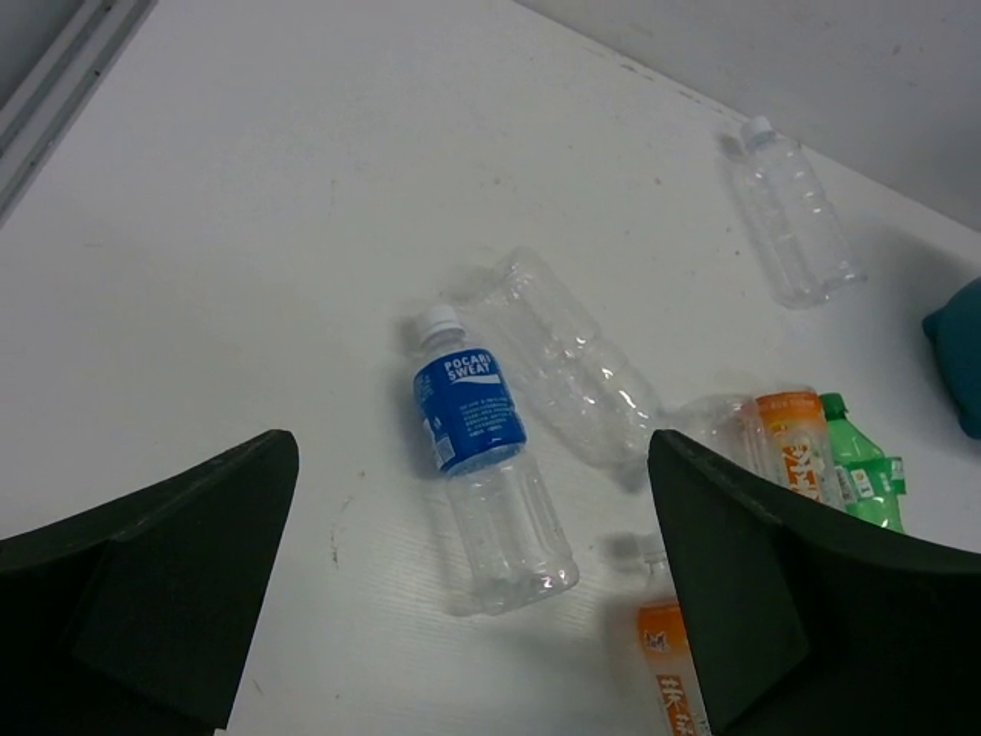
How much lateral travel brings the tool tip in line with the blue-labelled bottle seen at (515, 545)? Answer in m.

Right: 0.020 meters.

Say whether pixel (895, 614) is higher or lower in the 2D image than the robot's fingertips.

Lower.

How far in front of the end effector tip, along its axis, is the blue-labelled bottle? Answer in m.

0.090 meters.

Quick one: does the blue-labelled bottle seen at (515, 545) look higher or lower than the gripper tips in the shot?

Lower.

